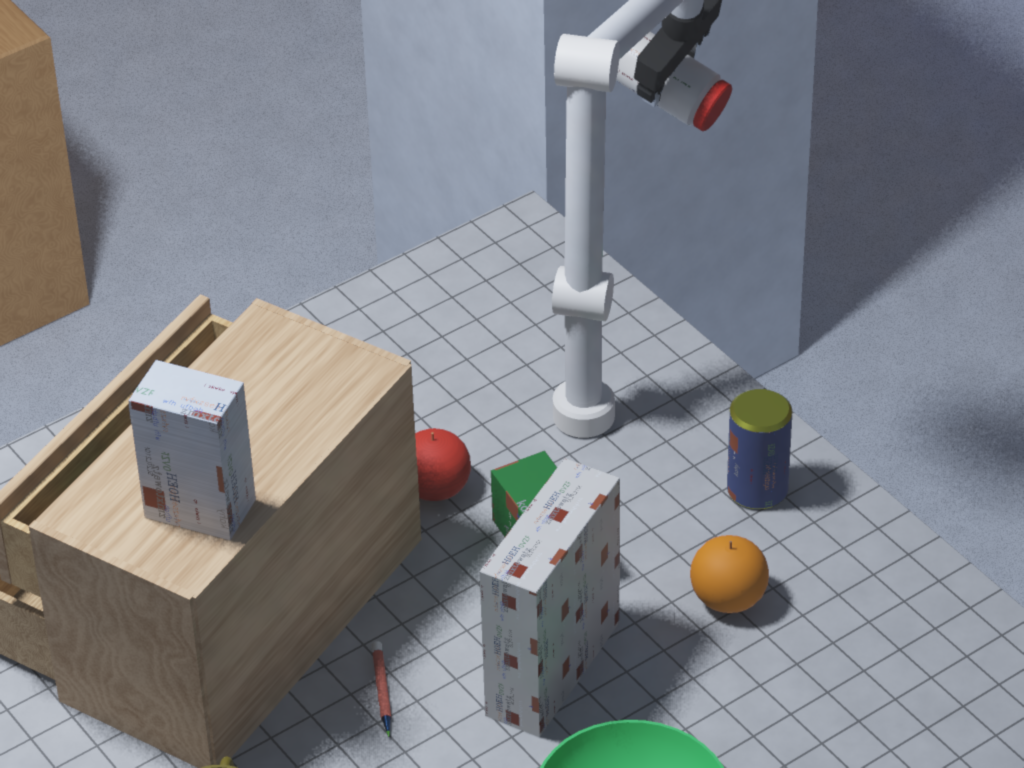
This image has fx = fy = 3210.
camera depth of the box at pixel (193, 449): 2.99 metres
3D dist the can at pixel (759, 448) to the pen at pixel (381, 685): 0.47 metres
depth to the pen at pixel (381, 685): 3.24 metres
